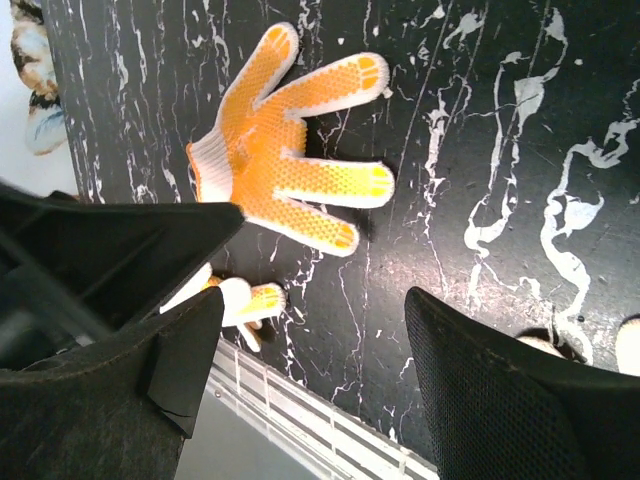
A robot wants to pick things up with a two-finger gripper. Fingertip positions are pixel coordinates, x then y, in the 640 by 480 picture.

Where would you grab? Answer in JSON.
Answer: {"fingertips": [[257, 266], [266, 354]]}

